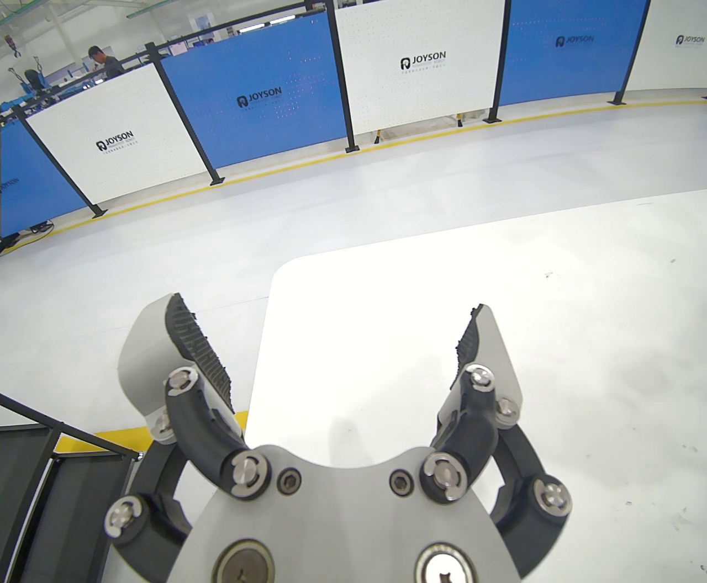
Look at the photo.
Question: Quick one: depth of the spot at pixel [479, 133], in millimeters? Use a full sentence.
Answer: The spot at pixel [479, 133] lies at roughly 2410 millimeters from the camera.

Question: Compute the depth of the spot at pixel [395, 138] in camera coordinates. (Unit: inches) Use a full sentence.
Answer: The spot at pixel [395, 138] lies at roughly 102.3 inches from the camera.

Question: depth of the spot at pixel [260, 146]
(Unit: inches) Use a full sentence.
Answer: The estimated depth of the spot at pixel [260, 146] from the camera is 98.9 inches.

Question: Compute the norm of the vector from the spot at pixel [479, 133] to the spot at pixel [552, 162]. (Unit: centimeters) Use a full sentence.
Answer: As the crow flies, the spot at pixel [479, 133] to the spot at pixel [552, 162] is 81.8 centimeters.

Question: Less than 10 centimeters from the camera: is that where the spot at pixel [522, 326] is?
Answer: no

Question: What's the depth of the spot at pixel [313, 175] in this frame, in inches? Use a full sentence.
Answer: The camera is separated from the spot at pixel [313, 175] by 93.1 inches.

